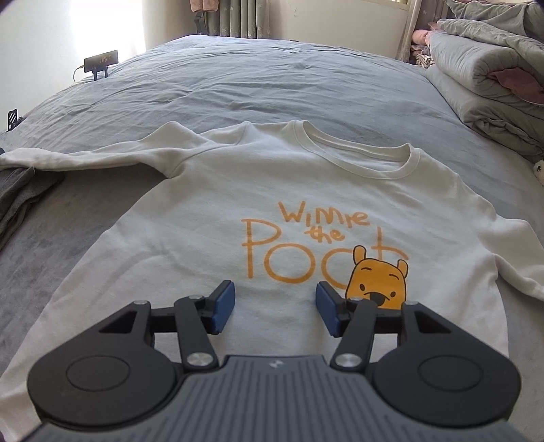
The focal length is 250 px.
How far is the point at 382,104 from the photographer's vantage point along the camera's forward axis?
444 millimetres

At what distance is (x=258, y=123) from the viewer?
13.59 inches

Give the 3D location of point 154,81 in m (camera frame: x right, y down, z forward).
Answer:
(-0.328, -0.393, 0.553)

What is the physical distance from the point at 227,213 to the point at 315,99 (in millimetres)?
333

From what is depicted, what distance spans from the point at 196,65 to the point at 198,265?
0.764m

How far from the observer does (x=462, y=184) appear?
0.251 metres

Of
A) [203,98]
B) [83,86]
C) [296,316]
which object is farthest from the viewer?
[83,86]

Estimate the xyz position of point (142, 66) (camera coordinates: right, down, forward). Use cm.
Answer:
(-54.7, -66.2, 79.0)

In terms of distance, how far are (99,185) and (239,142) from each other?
0.179 m

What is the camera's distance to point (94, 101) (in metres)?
0.510

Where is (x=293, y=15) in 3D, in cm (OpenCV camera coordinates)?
(18.0, -198.6, 177.1)

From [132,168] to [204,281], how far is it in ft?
0.624

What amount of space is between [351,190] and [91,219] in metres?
0.268

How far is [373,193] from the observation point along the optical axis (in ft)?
0.799

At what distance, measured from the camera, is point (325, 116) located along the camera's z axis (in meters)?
0.369

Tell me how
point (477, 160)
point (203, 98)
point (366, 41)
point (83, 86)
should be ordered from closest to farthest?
point (477, 160)
point (203, 98)
point (83, 86)
point (366, 41)

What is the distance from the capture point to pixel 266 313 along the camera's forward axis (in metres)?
0.154

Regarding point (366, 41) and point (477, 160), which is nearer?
point (477, 160)

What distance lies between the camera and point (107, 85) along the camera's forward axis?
620mm

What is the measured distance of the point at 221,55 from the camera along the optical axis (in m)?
0.786

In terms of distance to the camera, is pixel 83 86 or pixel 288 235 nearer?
pixel 288 235

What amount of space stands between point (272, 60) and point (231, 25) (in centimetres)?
187.5

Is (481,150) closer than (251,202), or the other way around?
(251,202)
